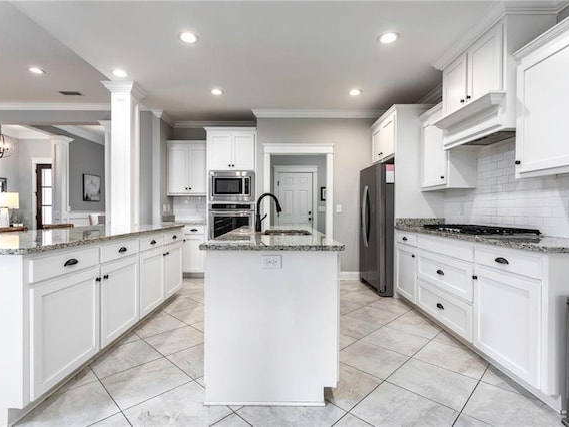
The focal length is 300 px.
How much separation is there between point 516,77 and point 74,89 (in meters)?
4.60

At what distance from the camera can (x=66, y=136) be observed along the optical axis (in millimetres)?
6143

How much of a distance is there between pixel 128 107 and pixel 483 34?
3.43 metres

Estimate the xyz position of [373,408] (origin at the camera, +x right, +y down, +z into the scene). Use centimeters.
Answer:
(46, 102, 158)

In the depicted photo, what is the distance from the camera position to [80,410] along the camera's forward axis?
4.96ft

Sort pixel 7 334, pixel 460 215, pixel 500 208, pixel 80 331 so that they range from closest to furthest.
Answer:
pixel 7 334 → pixel 80 331 → pixel 500 208 → pixel 460 215

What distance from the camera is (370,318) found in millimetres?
2908

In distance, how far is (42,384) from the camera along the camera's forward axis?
1.47 metres

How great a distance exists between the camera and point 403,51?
106 inches

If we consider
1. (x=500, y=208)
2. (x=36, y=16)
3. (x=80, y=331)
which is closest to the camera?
(x=80, y=331)

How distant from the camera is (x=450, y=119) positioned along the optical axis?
105 inches

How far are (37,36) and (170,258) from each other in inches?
90.4

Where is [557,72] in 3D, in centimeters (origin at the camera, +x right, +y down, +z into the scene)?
(161, -83, 181)

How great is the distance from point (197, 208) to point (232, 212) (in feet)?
2.99

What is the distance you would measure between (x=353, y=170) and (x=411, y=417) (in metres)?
3.37

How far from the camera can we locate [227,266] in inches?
61.6

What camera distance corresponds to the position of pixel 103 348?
1986 mm

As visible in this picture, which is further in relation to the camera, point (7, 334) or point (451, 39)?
point (451, 39)

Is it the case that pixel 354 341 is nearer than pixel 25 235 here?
No

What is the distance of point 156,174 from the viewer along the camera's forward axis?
4.44 metres

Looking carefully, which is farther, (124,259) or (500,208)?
(500,208)

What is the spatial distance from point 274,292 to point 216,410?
674mm

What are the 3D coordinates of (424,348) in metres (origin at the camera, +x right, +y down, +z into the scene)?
(1.06, 1.03, 2.30)
